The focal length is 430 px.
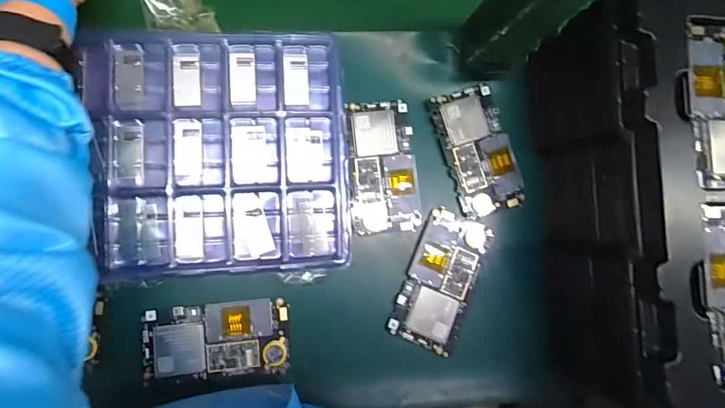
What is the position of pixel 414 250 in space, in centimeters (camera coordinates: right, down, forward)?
(4.8, 4.3, 41.7)

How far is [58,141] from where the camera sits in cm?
25.4

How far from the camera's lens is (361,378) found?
1.324 ft

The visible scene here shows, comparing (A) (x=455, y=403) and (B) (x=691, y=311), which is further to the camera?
(A) (x=455, y=403)

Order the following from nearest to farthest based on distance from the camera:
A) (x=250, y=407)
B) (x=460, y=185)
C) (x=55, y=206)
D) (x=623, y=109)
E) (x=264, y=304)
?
(x=55, y=206) → (x=250, y=407) → (x=623, y=109) → (x=264, y=304) → (x=460, y=185)

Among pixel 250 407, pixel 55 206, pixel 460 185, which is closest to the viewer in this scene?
pixel 55 206

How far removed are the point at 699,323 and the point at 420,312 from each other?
7.96 inches

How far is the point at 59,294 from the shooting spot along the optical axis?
8.88 inches

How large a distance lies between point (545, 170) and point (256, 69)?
29.6cm

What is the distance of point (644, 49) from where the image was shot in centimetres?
33.6

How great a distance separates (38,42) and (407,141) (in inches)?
11.92

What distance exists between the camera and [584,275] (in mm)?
393

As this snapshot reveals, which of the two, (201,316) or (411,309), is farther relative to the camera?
(411,309)

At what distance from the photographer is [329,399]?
396 mm

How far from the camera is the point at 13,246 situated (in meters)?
0.206

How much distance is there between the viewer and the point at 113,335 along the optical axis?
362 mm

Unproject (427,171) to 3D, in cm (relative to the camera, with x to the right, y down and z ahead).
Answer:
(6.2, -3.2, 42.3)

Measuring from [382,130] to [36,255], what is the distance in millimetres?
290

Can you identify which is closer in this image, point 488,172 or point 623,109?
point 623,109

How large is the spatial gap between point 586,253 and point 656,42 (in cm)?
17.5

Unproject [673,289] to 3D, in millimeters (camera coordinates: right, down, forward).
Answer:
(213, 58, 321)

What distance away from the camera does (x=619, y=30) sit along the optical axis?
1.125ft

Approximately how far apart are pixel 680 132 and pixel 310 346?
13.42 inches
